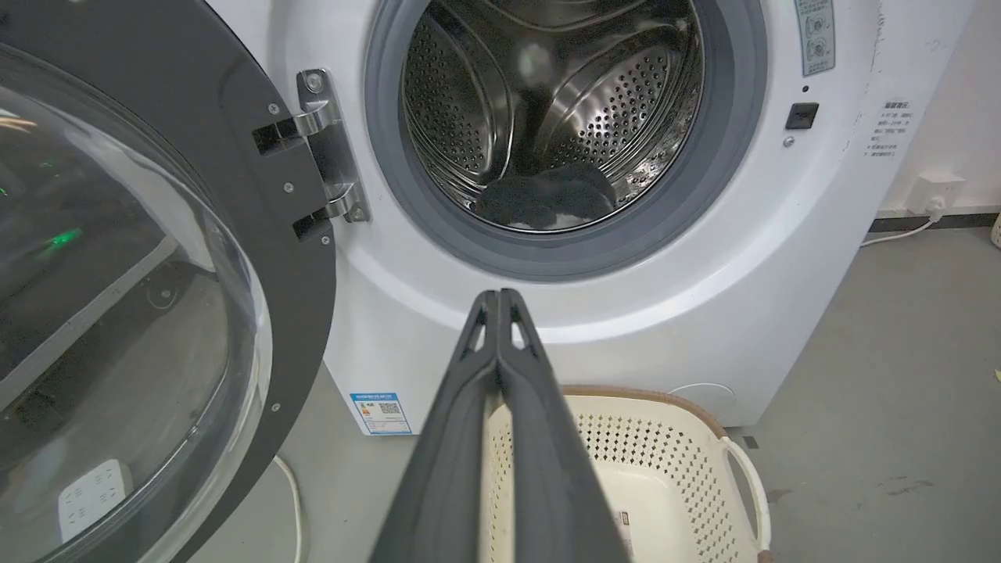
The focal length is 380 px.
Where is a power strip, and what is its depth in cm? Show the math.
Pixel: (95, 493)
Endpoints: (77, 478), (103, 516)
Apparent size = √((103 − 77)² + (516 − 478)²) = 46 px
Real size ≈ 3.1 cm
Depth = focal length × real size ÷ apparent size = 380 × 3.1 ÷ 46 = 25.6 cm
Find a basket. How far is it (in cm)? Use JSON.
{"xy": [658, 444], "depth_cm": 51.5}
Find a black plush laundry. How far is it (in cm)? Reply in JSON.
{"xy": [561, 198], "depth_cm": 52.7}
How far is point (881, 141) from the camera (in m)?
0.31
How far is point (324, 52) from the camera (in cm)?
30.4
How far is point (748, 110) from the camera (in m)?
0.31
